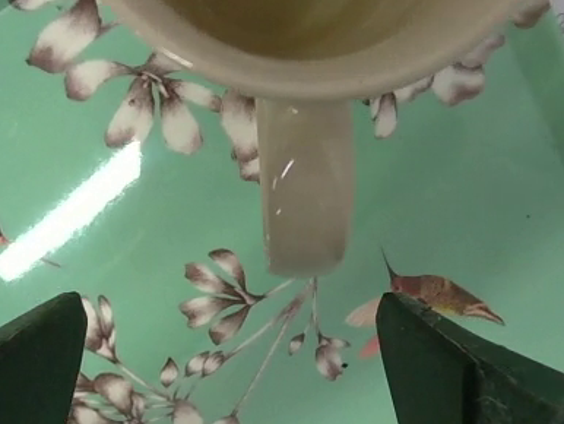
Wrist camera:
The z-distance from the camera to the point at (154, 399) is twenty-seven centimetres.
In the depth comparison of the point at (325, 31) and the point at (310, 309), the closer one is the point at (325, 31).
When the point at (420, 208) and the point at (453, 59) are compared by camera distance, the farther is the point at (420, 208).
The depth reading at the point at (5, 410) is nine centimetres.
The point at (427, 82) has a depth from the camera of twenty-four centimetres.
